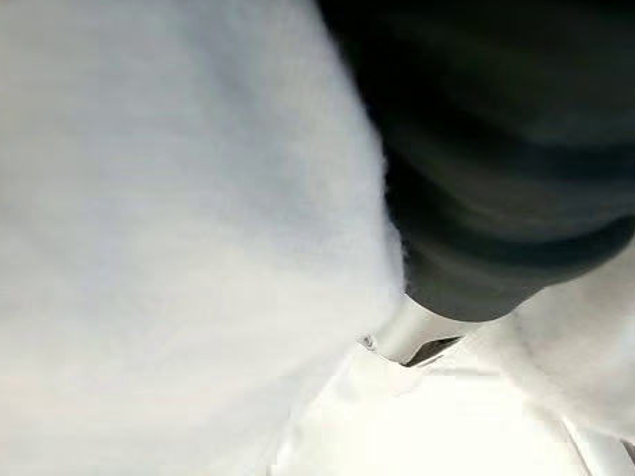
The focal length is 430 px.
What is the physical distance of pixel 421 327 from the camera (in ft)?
0.264

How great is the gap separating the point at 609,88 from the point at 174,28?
0.046 m

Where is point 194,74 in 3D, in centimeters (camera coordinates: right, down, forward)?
(-1.5, -2.0, 5.6)

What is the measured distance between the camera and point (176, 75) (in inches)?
2.12

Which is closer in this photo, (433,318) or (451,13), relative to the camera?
(451,13)

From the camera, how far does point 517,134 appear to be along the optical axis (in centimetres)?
4.6

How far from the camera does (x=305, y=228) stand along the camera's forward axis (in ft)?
0.206

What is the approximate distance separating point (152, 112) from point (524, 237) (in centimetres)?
4.6

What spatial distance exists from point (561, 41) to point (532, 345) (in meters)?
0.061

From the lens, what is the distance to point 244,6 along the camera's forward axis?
54 mm

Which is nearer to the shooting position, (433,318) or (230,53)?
(230,53)

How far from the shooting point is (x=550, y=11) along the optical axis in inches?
1.70

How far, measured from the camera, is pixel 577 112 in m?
0.043

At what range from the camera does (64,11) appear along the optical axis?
0.209 feet

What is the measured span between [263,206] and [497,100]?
32mm

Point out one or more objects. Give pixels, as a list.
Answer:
- white garment [81, 208]

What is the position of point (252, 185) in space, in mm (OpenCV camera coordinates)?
(-9, -7, 62)
